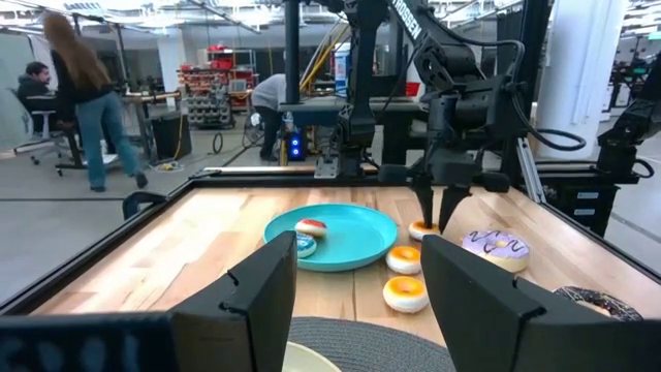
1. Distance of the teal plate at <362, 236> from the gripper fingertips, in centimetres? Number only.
38.6
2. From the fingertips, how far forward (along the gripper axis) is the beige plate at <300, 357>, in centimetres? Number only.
11.0
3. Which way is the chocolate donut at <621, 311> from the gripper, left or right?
right
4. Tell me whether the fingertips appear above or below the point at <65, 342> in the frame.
above
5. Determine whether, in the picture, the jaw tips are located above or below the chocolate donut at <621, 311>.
above
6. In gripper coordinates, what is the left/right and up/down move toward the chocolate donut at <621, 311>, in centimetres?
right by 25.1 and down by 15.2
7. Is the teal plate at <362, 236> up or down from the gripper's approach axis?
down
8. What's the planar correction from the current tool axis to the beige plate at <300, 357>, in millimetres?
left by 38 and down by 163
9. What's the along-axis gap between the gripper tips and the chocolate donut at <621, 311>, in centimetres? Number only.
15.0
